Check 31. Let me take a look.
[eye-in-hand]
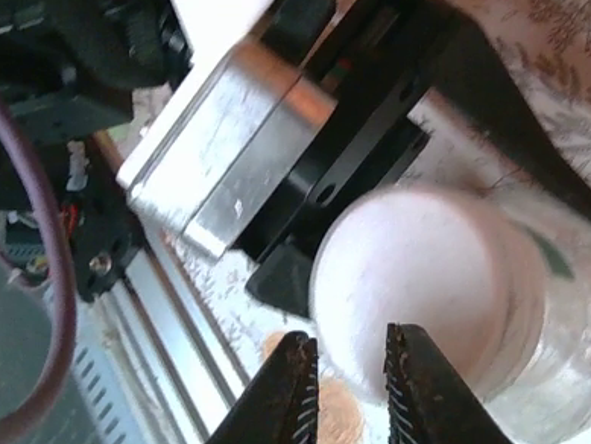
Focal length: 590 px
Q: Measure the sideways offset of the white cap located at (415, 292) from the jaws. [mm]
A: 10 millimetres right.
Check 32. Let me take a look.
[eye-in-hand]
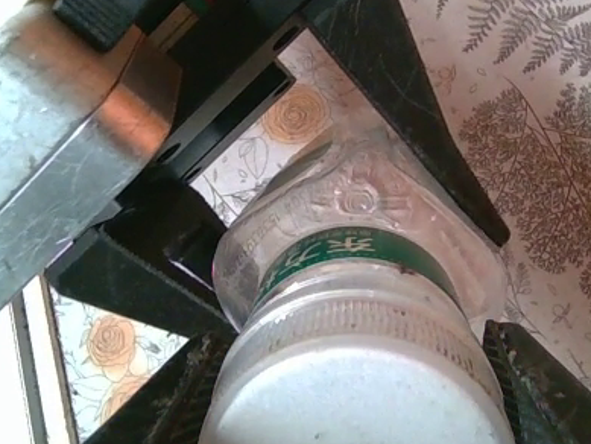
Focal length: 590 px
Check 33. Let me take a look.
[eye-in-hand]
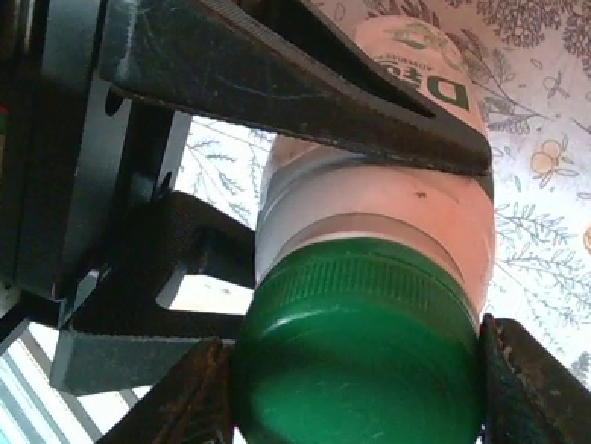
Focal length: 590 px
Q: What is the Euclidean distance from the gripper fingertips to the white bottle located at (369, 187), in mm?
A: About 31 millimetres.
